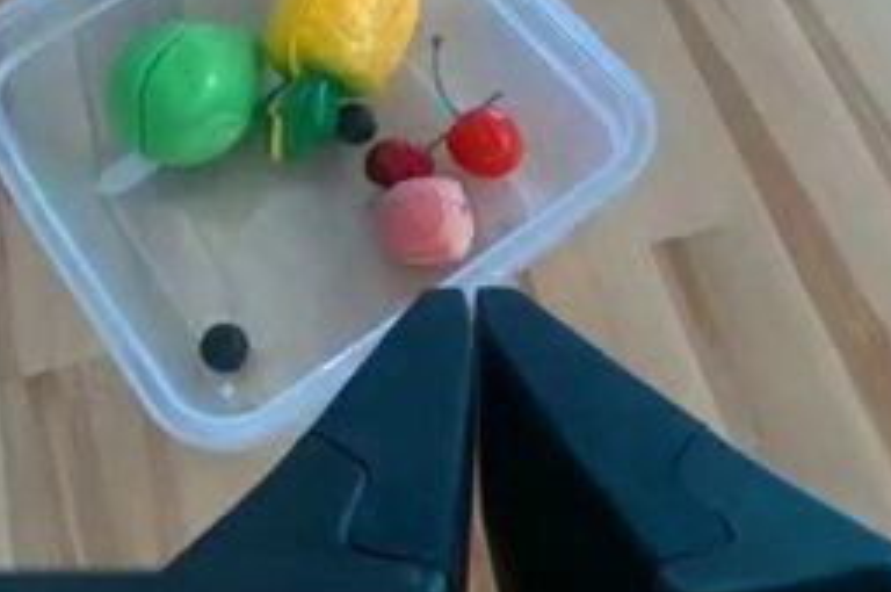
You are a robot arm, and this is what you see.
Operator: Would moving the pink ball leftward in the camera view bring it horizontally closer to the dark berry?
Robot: yes
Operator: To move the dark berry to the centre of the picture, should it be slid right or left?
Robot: right
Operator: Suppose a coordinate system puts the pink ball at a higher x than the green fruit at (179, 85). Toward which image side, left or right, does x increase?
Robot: right
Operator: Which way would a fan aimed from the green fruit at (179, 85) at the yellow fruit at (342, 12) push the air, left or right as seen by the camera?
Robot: right
